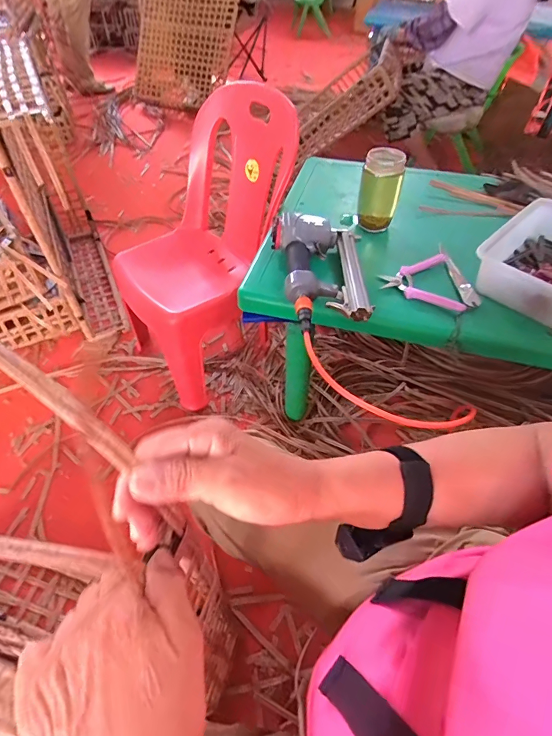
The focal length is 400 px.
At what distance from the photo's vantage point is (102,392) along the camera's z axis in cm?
116.0

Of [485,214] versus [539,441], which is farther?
[485,214]

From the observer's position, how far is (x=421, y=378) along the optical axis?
1.199 meters

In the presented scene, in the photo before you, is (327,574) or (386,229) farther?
(386,229)

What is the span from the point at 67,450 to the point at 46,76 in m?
2.198

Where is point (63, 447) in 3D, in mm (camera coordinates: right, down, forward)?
(-542, 202, 1027)

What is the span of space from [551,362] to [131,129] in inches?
104.05

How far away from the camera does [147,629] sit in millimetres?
217

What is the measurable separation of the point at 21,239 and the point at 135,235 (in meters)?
0.681

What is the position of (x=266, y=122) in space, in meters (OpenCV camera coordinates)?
(-0.020, -0.551, 0.904)

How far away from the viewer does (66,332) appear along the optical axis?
1.270 meters

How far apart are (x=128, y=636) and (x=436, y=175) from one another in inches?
47.62

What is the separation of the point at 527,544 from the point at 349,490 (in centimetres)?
10.9

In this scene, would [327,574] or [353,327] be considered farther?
[353,327]

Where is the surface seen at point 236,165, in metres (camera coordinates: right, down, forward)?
(-0.100, -0.511, 1.021)

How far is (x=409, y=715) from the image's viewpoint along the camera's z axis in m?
0.261

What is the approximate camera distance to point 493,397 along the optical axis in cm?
117.5

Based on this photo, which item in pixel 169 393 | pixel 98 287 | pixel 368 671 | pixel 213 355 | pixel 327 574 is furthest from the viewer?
pixel 98 287

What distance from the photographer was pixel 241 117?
0.953 metres

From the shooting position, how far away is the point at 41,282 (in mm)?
1168

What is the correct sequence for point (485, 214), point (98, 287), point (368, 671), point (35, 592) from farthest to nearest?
point (98, 287), point (485, 214), point (35, 592), point (368, 671)

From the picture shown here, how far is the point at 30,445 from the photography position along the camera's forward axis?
1041mm

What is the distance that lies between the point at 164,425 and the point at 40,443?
31.4cm
